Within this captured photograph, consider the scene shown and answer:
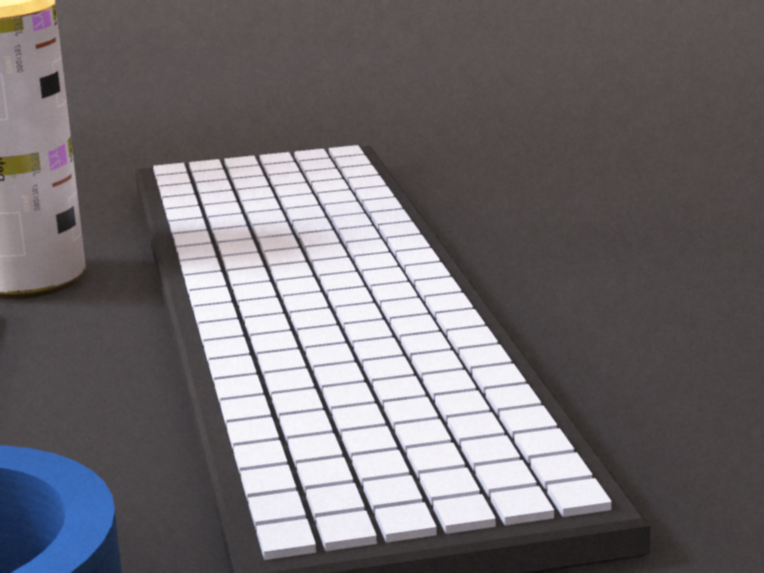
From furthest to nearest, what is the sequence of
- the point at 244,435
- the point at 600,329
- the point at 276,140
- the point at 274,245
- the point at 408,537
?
the point at 276,140 → the point at 274,245 → the point at 600,329 → the point at 244,435 → the point at 408,537

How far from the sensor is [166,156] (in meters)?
0.960

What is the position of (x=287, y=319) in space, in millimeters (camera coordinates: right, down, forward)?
(-39, 14, 685)

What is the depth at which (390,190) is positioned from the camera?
838 millimetres

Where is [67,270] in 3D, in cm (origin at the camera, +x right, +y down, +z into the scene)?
(-14.4, -0.7, 76.0)

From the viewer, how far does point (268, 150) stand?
3.156 ft

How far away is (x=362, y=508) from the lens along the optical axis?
52.9cm

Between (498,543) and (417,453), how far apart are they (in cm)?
6.0

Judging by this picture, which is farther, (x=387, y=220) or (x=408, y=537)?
(x=387, y=220)

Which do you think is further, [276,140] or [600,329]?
[276,140]

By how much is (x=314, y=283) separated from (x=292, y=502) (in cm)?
19.4

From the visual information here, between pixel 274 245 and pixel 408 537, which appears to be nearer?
pixel 408 537

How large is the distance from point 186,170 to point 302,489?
369mm

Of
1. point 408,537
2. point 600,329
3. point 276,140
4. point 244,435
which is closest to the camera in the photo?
point 408,537

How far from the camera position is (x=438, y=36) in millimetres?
1214

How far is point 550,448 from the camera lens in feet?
1.839

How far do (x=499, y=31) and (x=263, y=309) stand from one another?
0.584 meters

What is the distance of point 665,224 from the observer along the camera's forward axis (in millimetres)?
814

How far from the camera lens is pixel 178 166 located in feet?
2.892

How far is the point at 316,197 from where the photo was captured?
83.3cm

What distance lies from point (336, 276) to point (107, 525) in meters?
0.274

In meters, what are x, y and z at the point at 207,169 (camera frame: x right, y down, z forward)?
(-0.092, -0.062, 0.875)

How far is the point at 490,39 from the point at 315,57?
0.130 meters
